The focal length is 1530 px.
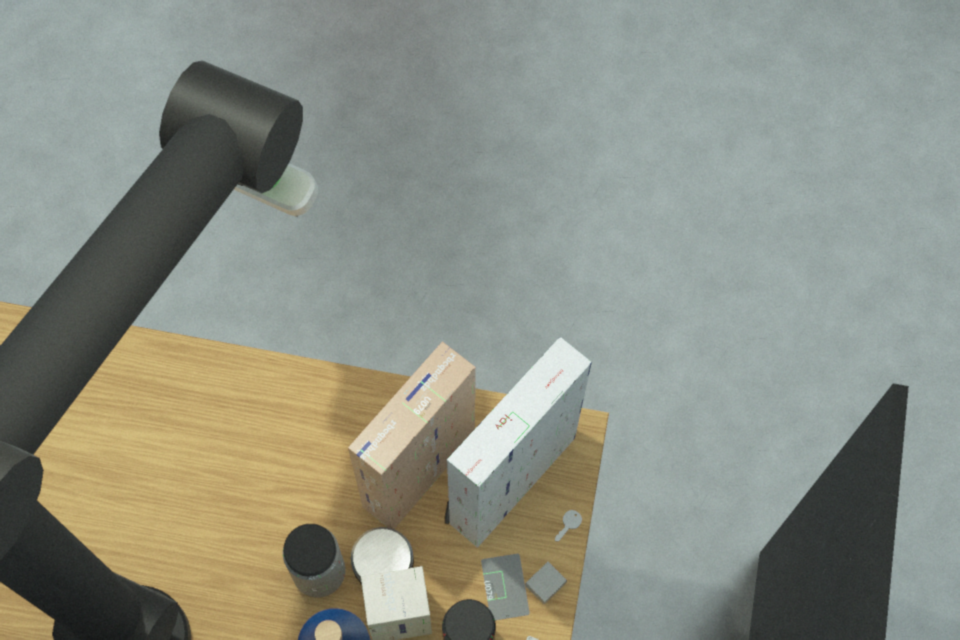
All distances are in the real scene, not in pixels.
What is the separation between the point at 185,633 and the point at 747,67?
1741 mm

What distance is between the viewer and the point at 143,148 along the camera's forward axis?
3075 mm

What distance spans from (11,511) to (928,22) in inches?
96.36

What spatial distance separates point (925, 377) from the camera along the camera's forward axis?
290.8cm

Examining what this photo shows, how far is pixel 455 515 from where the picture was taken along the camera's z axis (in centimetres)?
205.0

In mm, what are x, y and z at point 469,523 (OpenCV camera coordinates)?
(-14, 270, 2024)

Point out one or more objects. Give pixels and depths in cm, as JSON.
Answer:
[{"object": "block", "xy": [546, 583], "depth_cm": 207.4}, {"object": "jar", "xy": [314, 560], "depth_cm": 196.4}]

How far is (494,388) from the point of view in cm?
289.3

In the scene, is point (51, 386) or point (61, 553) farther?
point (61, 553)

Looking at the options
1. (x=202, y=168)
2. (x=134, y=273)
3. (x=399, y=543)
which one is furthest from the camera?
(x=399, y=543)

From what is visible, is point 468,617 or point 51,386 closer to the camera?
point 51,386

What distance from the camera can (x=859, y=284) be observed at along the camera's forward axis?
297.8 centimetres

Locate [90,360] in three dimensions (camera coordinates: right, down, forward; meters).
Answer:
(-0.358, 0.037, 1.405)

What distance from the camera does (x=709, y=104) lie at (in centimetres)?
312.2

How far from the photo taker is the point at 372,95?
312.4 centimetres

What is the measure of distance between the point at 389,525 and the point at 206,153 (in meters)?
0.714

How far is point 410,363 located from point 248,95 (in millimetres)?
1341

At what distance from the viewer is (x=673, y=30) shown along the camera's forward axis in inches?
125.45
